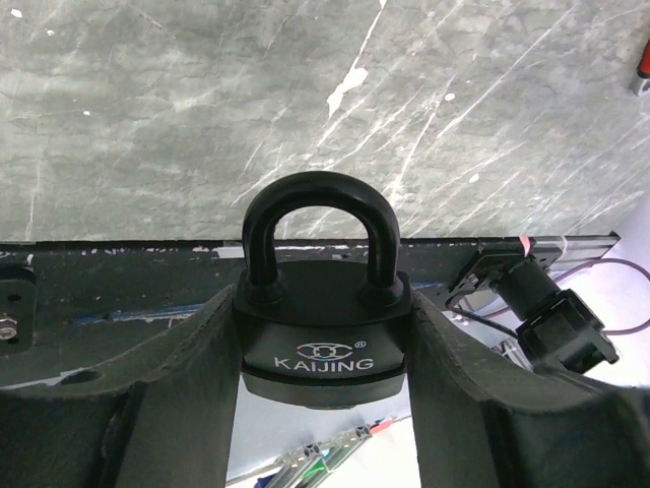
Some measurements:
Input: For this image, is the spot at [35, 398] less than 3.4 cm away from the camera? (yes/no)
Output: No
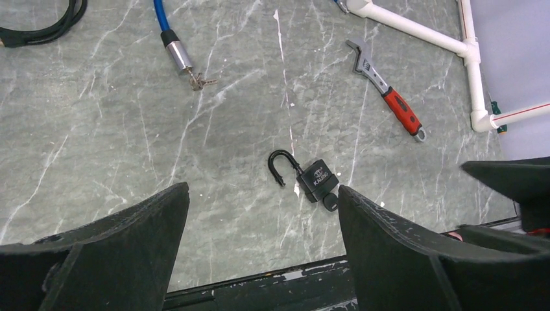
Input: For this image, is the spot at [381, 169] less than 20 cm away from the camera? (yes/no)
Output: No
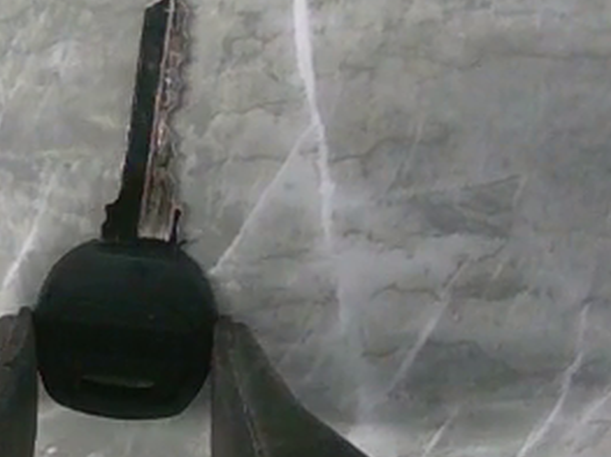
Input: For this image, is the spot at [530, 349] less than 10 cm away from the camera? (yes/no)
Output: No
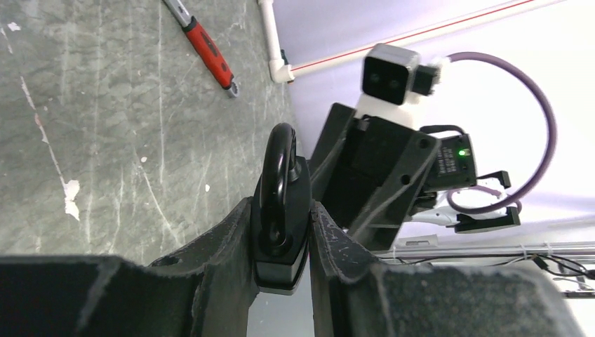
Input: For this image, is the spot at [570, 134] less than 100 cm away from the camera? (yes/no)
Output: Yes
